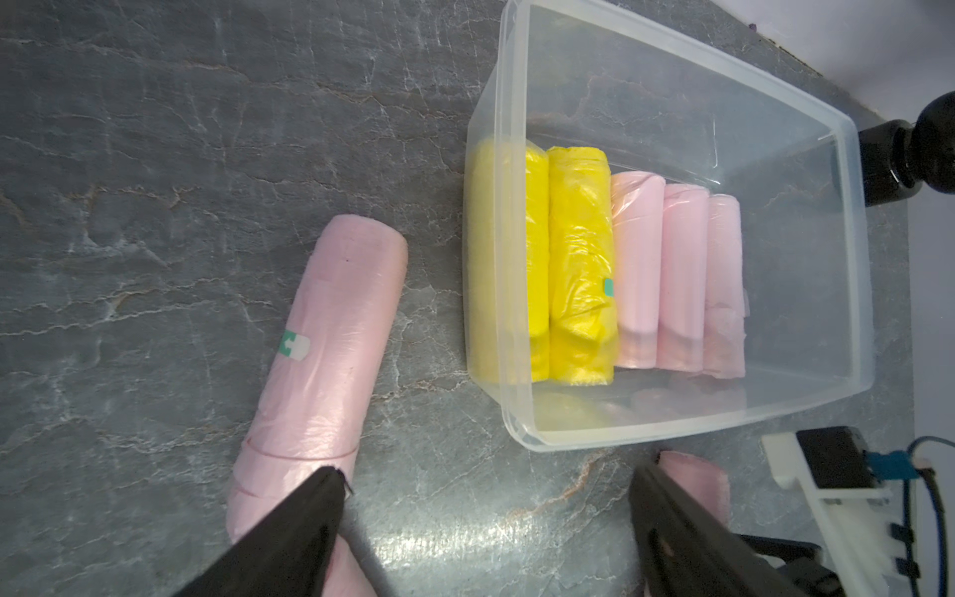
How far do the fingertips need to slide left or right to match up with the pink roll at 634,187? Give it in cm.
10.6 cm to the right.

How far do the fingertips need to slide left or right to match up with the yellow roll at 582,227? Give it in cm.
6.3 cm to the right.

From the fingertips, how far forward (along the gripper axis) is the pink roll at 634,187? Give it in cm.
Roughly 17.4 cm.

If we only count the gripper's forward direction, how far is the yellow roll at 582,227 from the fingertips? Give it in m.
0.139 m or so.

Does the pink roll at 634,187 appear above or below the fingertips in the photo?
The pink roll at 634,187 appears above the fingertips in the photo.

